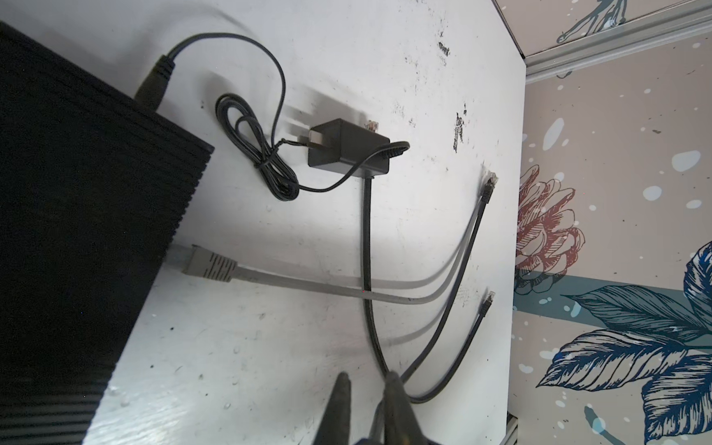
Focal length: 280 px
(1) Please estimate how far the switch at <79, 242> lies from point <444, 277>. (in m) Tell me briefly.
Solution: It comes to 0.323 m.
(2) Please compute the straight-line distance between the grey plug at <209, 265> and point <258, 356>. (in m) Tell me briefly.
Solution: Somewhere around 0.068 m.
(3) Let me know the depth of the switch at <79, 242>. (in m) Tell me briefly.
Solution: 0.100 m.
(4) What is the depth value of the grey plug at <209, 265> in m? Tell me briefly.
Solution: Around 0.138 m.
